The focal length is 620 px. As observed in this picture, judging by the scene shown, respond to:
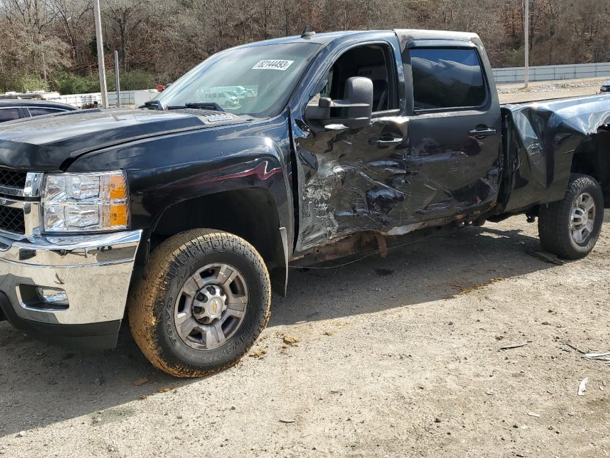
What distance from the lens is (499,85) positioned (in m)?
44.7

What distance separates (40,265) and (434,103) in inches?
125

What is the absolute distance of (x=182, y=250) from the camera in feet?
11.1

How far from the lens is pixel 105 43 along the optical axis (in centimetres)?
5704

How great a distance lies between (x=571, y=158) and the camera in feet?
18.6

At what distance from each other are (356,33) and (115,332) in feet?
9.21

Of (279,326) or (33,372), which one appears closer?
(33,372)

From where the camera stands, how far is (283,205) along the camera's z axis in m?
3.82

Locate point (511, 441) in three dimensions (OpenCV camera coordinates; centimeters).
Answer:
(101, 104, 307)

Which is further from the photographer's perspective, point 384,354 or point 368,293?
point 368,293

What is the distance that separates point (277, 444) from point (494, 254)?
3975mm

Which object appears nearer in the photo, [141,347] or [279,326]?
[141,347]

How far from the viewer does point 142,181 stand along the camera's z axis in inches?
125

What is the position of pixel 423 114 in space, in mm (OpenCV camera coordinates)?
(915, -878, 4736)

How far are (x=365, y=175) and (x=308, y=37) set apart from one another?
1.20m

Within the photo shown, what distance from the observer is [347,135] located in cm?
421

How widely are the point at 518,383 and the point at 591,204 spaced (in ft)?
10.3

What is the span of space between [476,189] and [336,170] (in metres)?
1.55

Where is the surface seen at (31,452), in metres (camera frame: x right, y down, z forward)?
(-1.30, 1.06, 2.97)

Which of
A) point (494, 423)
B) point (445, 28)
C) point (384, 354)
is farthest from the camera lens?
point (445, 28)

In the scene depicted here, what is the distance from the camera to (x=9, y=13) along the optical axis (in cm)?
5460

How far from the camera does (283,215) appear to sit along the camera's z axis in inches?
151

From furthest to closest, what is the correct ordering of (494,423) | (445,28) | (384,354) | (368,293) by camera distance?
(445,28)
(368,293)
(384,354)
(494,423)
